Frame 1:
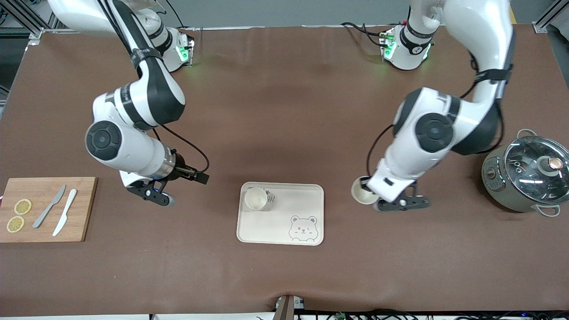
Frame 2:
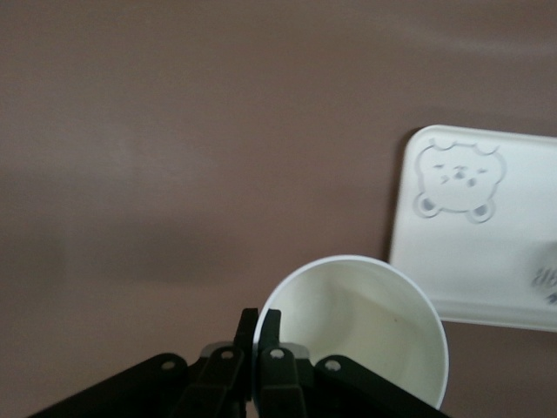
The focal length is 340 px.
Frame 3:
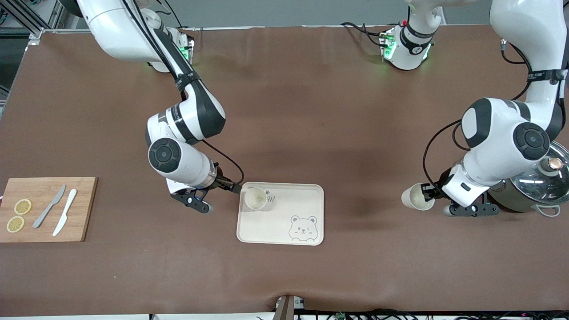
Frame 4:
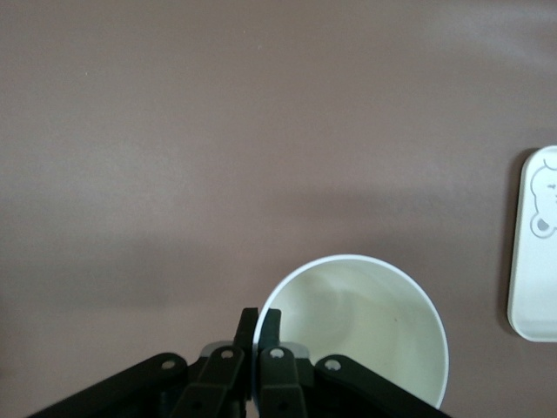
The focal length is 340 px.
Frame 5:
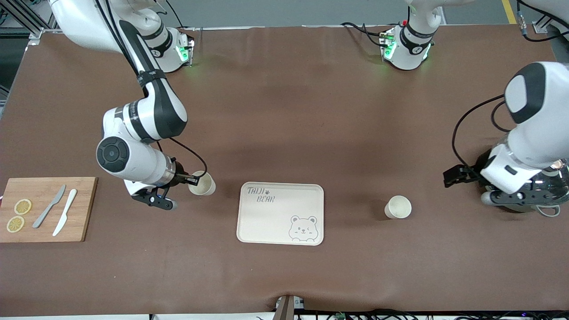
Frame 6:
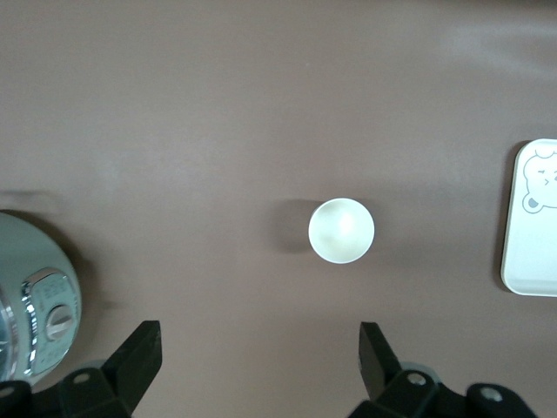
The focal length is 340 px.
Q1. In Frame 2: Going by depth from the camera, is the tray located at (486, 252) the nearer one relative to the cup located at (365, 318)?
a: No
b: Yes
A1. a

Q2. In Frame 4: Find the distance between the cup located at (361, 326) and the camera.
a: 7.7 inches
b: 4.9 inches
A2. a

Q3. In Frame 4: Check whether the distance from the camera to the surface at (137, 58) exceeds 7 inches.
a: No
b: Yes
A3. b

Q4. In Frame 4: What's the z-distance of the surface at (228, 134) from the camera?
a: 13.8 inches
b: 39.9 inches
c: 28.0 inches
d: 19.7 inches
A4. a

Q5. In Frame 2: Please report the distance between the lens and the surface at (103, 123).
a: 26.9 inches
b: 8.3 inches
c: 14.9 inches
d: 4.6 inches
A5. c

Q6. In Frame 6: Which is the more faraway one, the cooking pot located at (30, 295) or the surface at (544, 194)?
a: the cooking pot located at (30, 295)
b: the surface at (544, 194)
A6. b

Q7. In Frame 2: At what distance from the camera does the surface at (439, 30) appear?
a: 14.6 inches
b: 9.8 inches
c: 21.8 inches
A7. a

